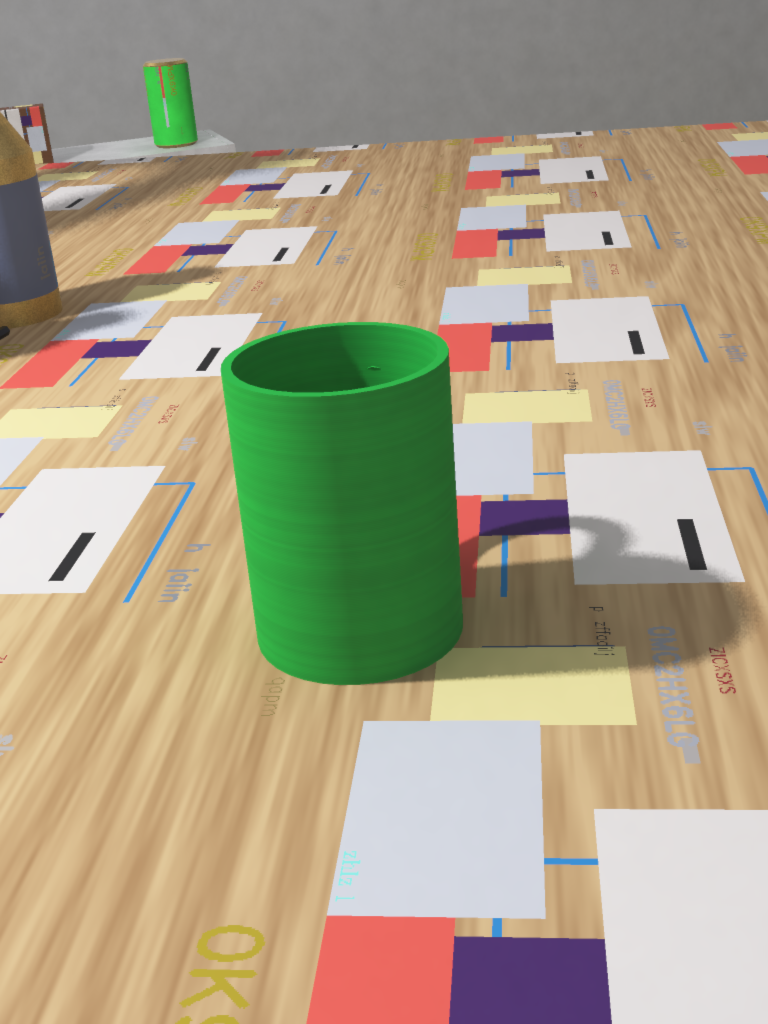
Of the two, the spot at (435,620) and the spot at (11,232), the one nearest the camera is the spot at (435,620).
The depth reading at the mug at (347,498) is 13.3 inches.
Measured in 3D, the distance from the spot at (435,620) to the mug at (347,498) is 2.1 inches.
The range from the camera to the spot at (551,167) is 42.2 inches.
